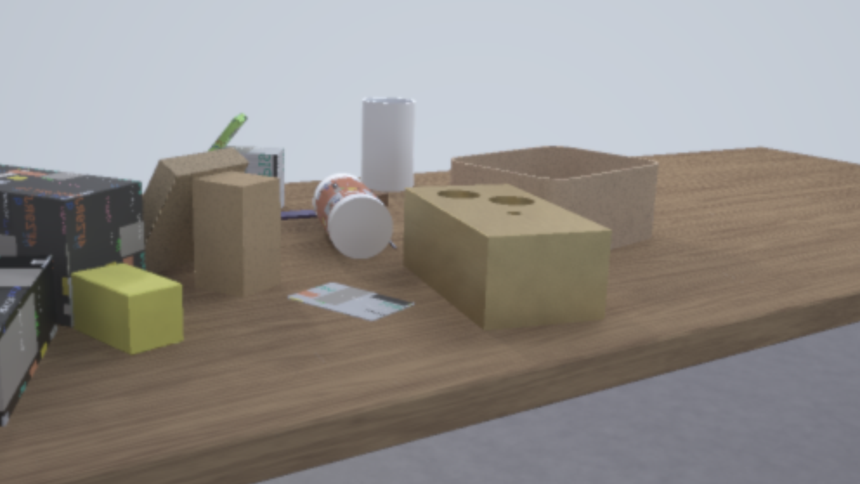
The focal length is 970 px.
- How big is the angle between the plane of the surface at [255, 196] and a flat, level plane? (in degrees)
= 90
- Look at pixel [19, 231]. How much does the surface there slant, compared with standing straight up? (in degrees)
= 0
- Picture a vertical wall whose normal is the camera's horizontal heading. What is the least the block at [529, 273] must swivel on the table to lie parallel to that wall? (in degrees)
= 70
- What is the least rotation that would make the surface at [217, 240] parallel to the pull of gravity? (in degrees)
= 0
